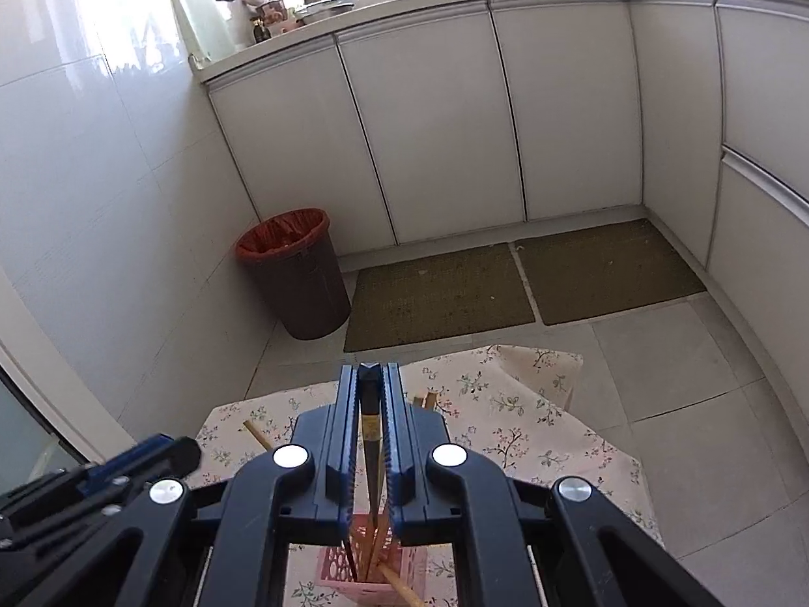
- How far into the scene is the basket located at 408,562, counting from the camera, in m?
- 0.269 m
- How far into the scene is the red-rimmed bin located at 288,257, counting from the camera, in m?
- 0.953 m
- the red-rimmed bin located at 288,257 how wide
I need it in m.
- 0.225 m
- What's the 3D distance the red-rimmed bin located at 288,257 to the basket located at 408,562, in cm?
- 77.6 cm
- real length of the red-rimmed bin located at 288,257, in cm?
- 36.8 cm
